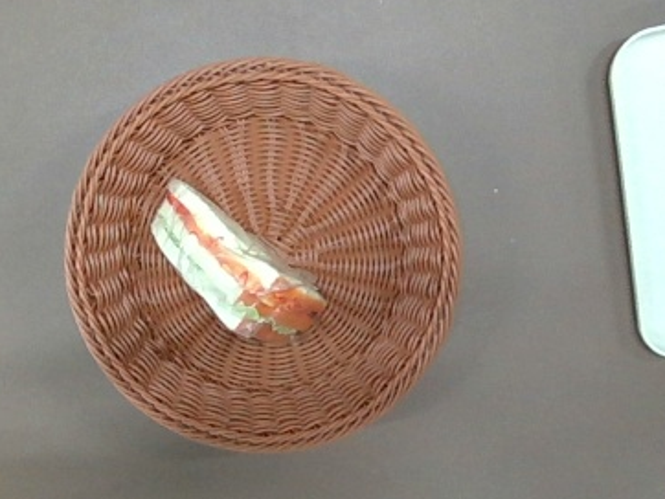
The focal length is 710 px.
(1) Checking: how far is pixel [129, 191] from my camera right now (centimeters)?
Solution: 54.6 centimeters
(2) How far off is pixel [243, 200] from whoever took this picture (centimeters)?
Solution: 56.6 centimeters
(3) the camera and pixel [651, 28] less than 44 centimeters apart? Yes or no?
Solution: no
